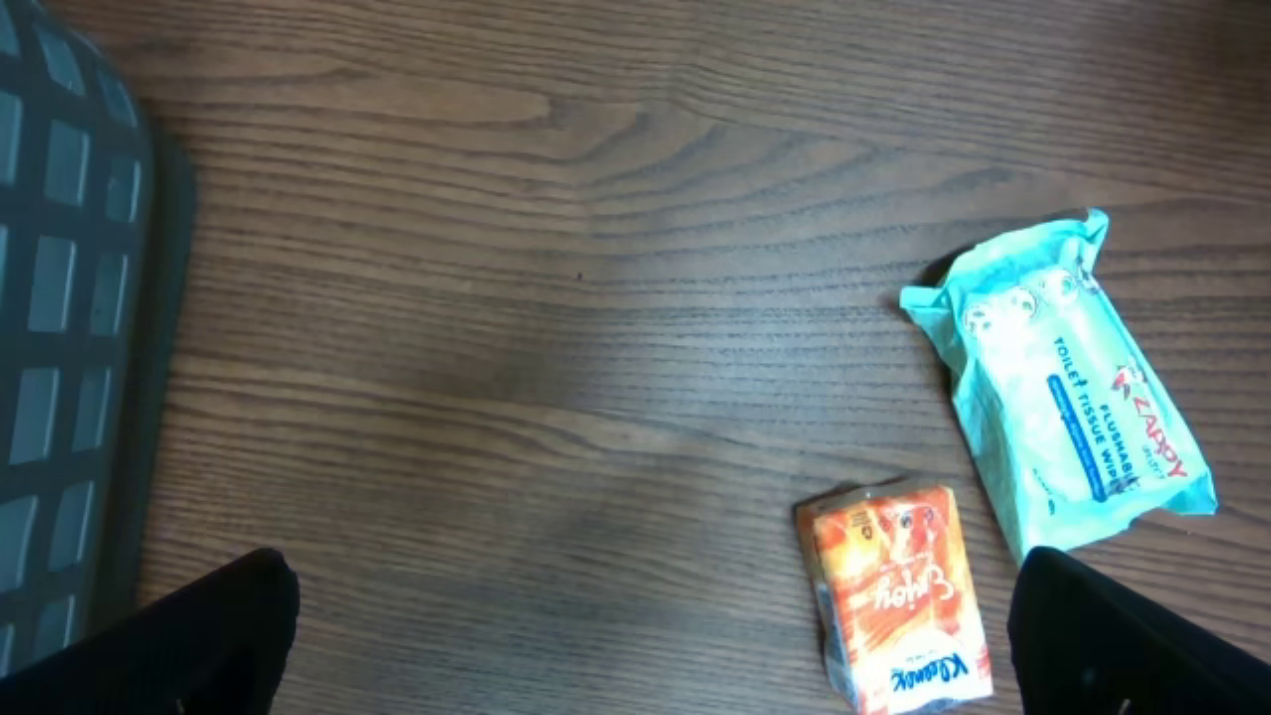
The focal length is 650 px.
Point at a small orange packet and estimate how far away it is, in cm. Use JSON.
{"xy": [898, 594], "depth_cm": 22.0}
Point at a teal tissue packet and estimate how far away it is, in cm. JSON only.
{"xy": [1065, 388], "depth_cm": 22.6}
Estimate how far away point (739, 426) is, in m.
0.252
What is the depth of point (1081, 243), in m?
0.237
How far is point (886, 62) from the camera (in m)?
0.257
